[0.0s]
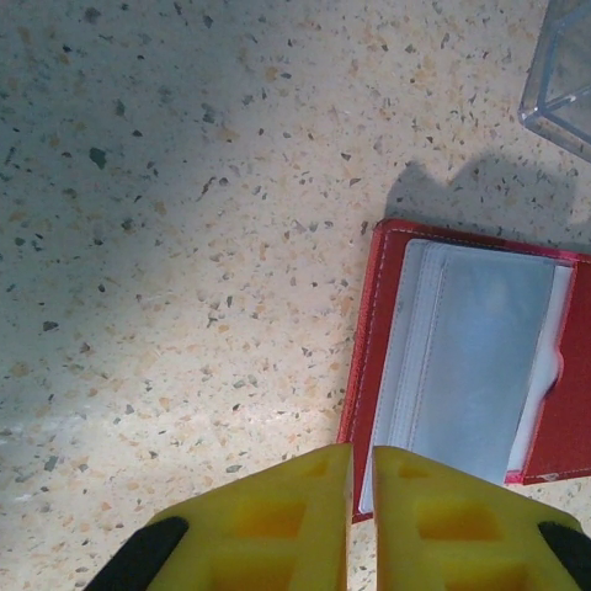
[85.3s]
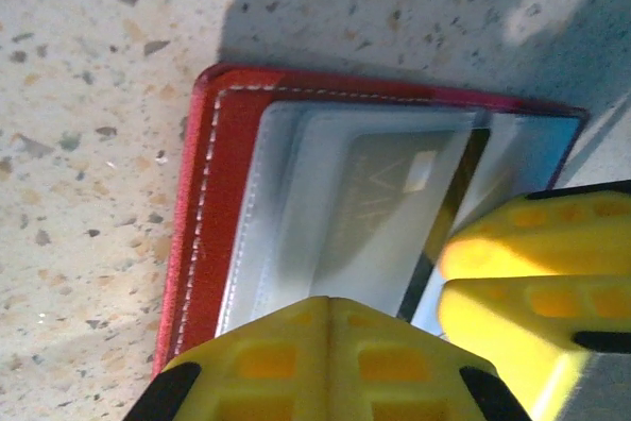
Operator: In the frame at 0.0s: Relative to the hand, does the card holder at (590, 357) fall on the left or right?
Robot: right
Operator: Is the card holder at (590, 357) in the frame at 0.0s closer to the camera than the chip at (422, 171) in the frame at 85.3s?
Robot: no
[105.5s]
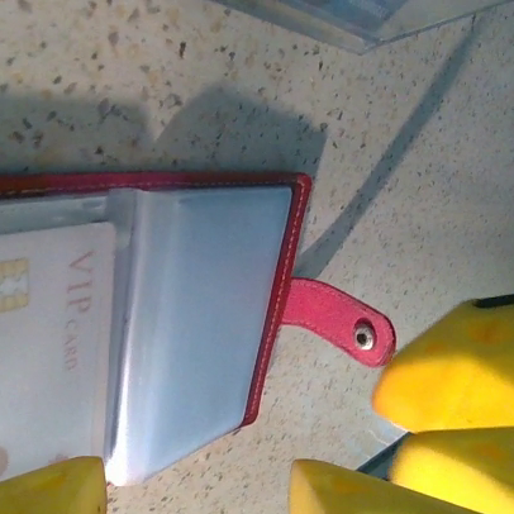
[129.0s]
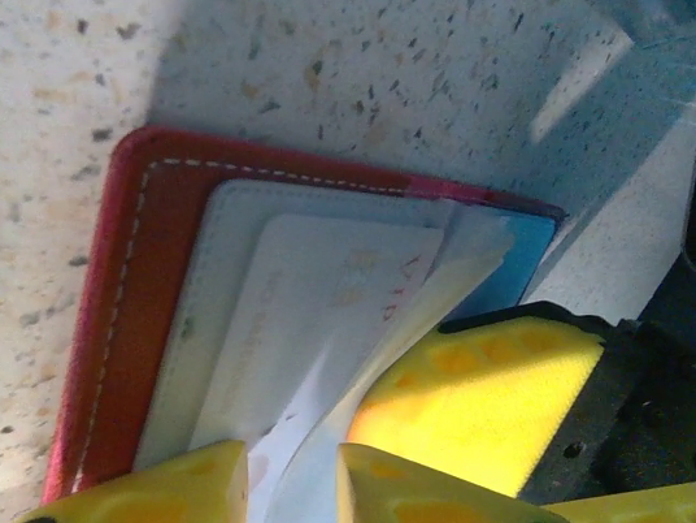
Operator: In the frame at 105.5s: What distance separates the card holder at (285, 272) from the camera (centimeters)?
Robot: 18.0 cm
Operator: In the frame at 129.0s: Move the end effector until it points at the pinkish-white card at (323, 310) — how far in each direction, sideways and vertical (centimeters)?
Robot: 0.6 cm to the right and 2.6 cm up
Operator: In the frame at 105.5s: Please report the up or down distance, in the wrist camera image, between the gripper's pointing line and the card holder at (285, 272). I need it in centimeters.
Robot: 0.1 cm up
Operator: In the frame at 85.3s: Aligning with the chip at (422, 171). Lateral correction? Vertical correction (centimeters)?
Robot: 2.4 cm to the right and 2.2 cm up
